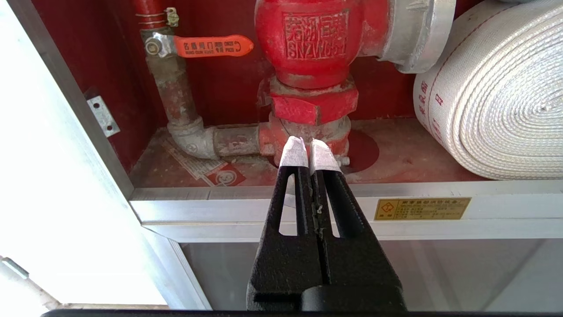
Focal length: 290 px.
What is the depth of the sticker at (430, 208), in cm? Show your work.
Physical span ≈ 9.0 cm
Opposite edges: (376, 209), (465, 208)
Span in the image = √((465 − 376)² + (209 − 208)²) = 89 px
Distance from the camera = focal length × physical span / span in the image = 290 × 9.0 / 89 = 29.3 cm
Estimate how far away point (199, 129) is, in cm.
33.9
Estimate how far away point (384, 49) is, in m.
0.25
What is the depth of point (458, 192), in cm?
28.1
